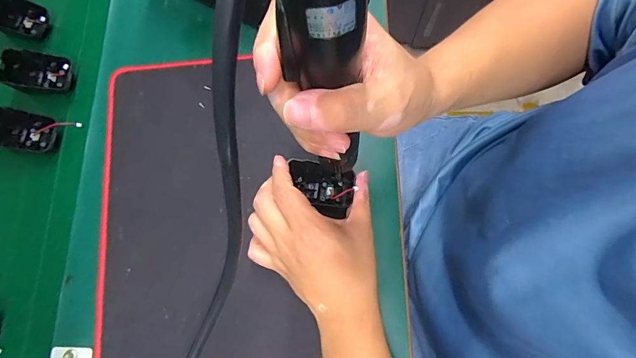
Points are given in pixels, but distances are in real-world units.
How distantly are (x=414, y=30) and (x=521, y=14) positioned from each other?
2.906ft

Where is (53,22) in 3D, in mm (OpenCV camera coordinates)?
(-335, -199, 483)

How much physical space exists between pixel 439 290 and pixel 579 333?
0.184 meters

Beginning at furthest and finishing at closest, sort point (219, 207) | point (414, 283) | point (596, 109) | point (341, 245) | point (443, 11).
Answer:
point (443, 11) > point (414, 283) > point (219, 207) > point (341, 245) > point (596, 109)

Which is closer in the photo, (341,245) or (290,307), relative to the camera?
(341,245)

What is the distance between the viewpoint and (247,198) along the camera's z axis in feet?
1.338

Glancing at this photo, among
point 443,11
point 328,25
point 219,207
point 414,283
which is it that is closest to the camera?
point 328,25

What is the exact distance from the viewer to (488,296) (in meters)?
0.294

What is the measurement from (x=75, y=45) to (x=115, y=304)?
0.318 metres

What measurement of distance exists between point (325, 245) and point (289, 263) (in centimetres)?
4.3

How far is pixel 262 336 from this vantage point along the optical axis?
37.3 cm

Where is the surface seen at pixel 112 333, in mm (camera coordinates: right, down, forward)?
(-197, 148, 366)

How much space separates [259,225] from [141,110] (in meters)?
0.204

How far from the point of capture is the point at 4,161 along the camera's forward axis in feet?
1.523

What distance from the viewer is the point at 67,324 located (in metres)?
0.379

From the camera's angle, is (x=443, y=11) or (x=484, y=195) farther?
(x=443, y=11)

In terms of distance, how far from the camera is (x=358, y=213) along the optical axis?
1.177ft

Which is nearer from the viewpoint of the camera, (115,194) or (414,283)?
(115,194)

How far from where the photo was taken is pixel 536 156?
299mm

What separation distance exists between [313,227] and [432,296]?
172mm

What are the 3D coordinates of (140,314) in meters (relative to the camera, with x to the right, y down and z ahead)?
(-0.173, 0.132, 0.373)

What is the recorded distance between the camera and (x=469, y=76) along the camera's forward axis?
278 millimetres

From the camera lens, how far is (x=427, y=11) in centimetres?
104.0
